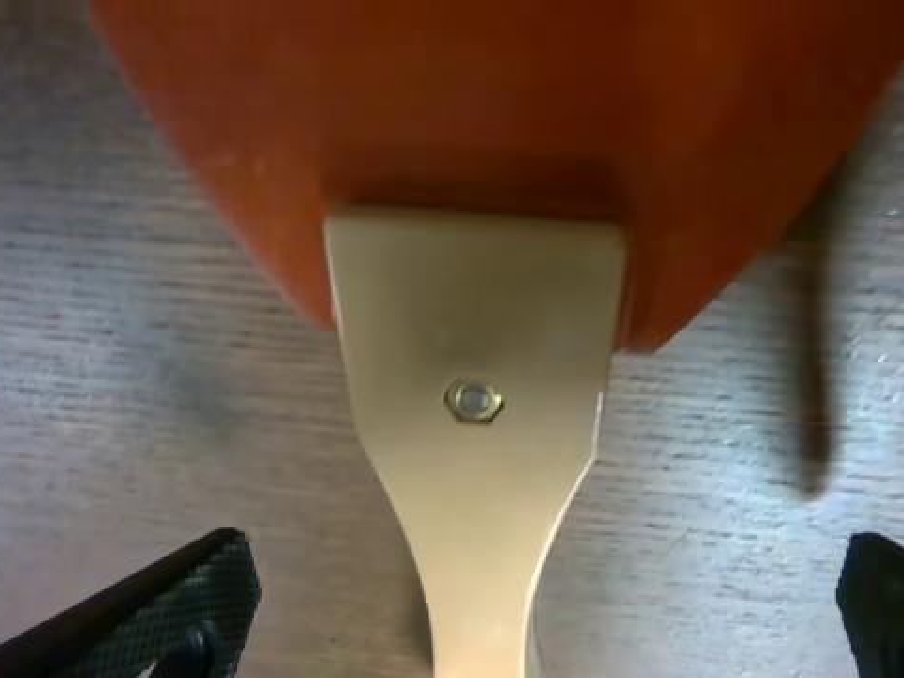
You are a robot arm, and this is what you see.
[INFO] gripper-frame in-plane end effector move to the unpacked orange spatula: 0.002 meters to the left; 0.060 meters up.
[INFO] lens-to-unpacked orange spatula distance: 0.067 meters.
